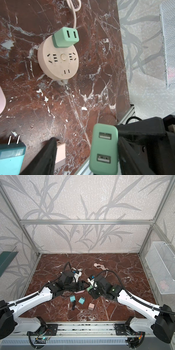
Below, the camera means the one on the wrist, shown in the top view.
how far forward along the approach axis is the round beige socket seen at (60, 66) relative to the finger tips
Approximately 6.6 inches.
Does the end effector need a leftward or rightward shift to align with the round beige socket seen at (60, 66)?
The answer is left.
